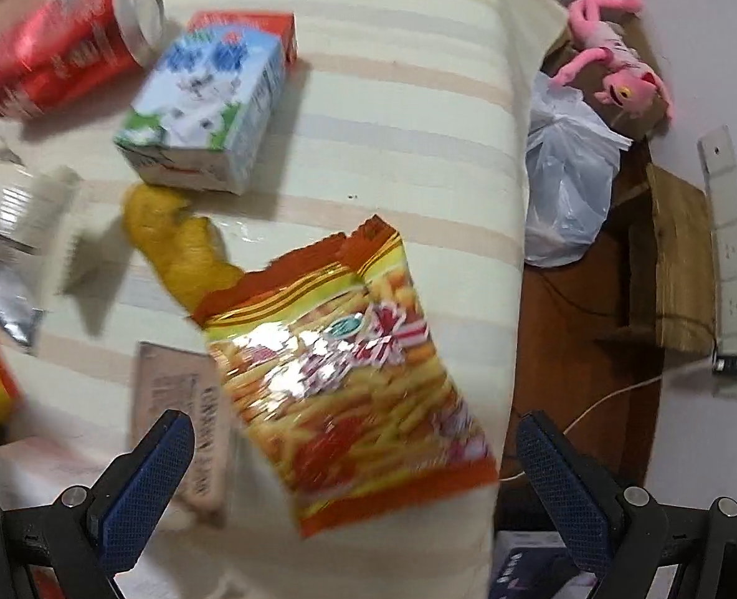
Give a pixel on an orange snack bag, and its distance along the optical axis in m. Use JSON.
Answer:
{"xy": [346, 371], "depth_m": 0.133}

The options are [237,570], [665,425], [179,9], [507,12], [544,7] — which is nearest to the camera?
[237,570]

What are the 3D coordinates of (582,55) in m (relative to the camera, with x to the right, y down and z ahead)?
(0.329, -0.370, 0.429)

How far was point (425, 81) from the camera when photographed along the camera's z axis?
5.93 inches

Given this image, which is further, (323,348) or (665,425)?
(665,425)

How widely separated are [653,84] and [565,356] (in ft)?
1.567

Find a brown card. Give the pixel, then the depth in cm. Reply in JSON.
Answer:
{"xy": [211, 436], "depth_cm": 12.7}

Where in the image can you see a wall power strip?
(732, 267)

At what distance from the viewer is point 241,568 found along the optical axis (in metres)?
0.120

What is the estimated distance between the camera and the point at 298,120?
0.143 meters

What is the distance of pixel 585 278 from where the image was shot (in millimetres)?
610

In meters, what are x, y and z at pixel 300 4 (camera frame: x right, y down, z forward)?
(-0.033, -0.151, 0.152)

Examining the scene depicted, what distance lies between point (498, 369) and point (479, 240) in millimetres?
50

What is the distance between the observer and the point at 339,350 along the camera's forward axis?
0.438 feet

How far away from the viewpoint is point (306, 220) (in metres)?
0.138

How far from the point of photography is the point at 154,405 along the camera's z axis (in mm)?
125

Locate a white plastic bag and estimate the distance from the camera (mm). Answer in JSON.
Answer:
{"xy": [564, 191], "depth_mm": 519}

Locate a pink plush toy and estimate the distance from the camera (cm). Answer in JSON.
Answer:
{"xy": [607, 47], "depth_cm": 43.6}

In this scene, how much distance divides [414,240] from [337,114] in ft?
0.202

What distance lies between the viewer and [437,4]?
15.9 cm

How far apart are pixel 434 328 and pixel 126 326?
0.118m
